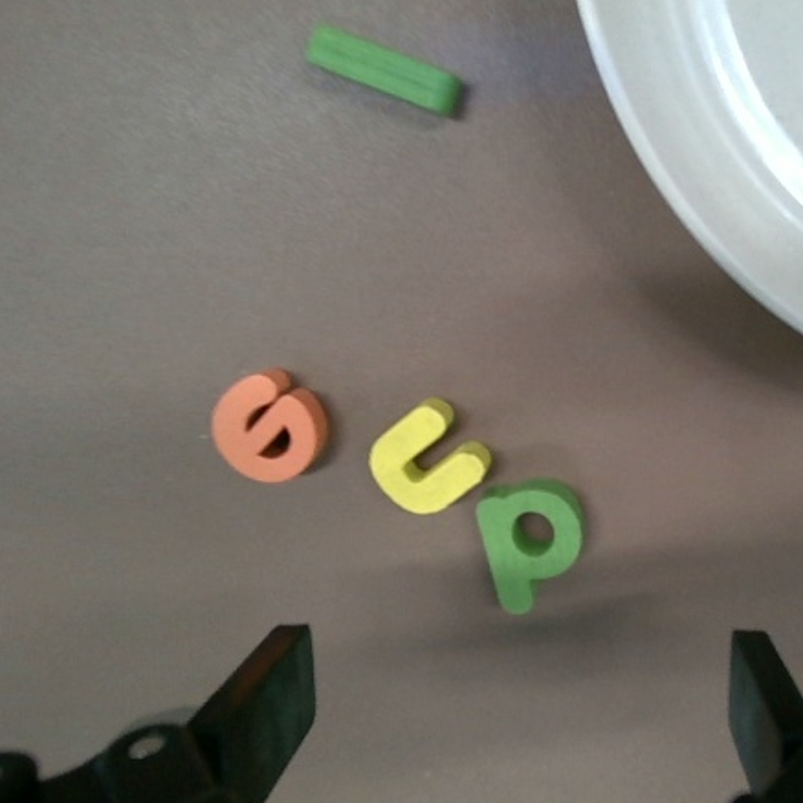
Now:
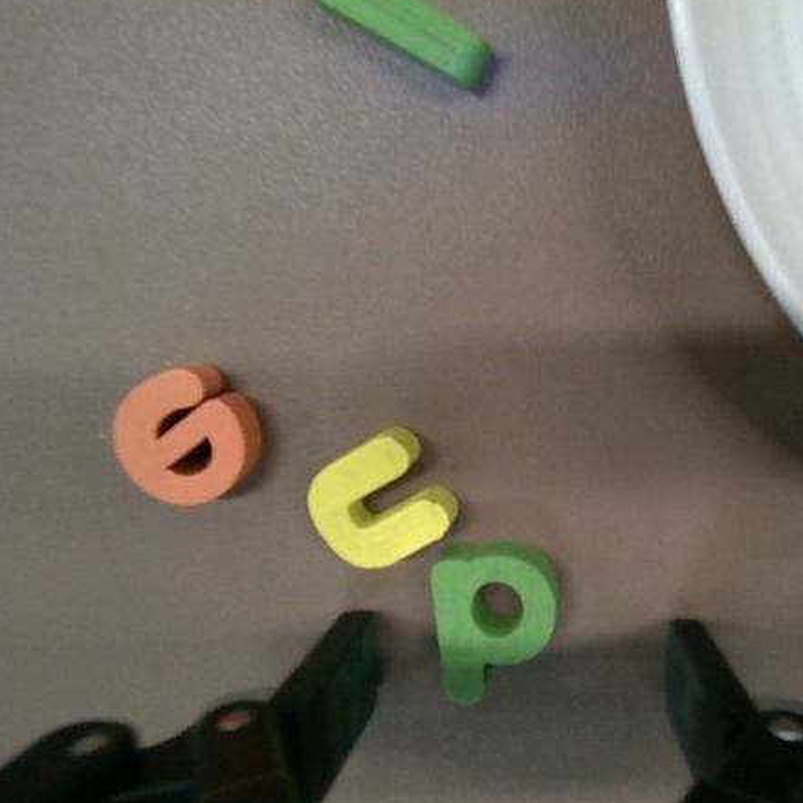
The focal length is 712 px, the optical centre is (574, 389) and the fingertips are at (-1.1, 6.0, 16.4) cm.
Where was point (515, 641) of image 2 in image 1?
[551, 558]
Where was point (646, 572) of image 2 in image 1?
[652, 490]
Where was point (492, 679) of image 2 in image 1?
[538, 589]
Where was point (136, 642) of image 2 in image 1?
[255, 597]
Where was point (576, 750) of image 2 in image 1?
[616, 642]
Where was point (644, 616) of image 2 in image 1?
[657, 526]
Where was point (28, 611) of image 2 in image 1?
[168, 582]
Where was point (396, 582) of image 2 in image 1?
[450, 521]
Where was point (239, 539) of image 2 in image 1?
[321, 504]
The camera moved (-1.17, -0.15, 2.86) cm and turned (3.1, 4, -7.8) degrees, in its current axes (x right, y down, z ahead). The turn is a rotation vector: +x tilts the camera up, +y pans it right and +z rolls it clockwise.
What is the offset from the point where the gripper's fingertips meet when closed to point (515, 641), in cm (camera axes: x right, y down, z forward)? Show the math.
Same point in image 1: (551, 558)
Lens distortion: small
With the camera's turn undone = (551, 558) rotated by (-3.1, -4, 7.8) degrees = (475, 592)
Shift in y = 592 - 641 = -49 px
Pixels from centre = 592 - 389 = 203 px
Depth = (focal length * move down - pixels from centre * move ahead) / shift = (712 * (-0.15) - 203 * 2.86) / (-49) = (-106.8 - 580.58) / (-49) = -687.38 / (-49) = 14.0 cm
Right of the camera = (x - centre x) * depth / focal length = (515 - 574) * 14.0 / 712 = -1.2 cm
Down from the camera = (y - centre y) * depth / focal length = (641 - 389) * 14.0 / 712 = 5.0 cm
Offset = (right, down, depth) - fingertips = (-1.2, 5.0, 14.0) - (-1.1, 6.0, 16.4) = (-0.1, -1.0, -2.4) cm
Would the fingertips close on that exact spot? maybe
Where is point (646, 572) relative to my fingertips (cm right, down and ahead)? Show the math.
Same point in image 1: (652, 490)
Lens distortion: small
With the camera's turn undone = (652, 490) rotated by (-3.1, -4, 7.8) degrees = (586, 535)
Shift in x = 586 - 646 = -60 px
Pixels from centre = 586 - 574 = 12 px
Depth = (focal length * move right - pixels from centre * move ahead) / shift = (712 * (-1.17) - 12 * 2.86) / (-60) = (-833.04 - 34.32) / (-60) = -867.36 / (-60) = 14.5 cm
Right of the camera = (x - centre x) * depth / focal length = (646 - 574) * 14.5 / 712 = 1.5 cm
Down from the camera = (y - centre y) * depth / focal length = (572 - 389) * 14.5 / 712 = 3.7 cm
Offset = (right, down, depth) - fingertips = (1.5, 3.7, 14.5) - (-1.1, 6.0, 16.4) = (2.6, -2.3, -1.9) cm
Would the fingertips close on that exact spot? no
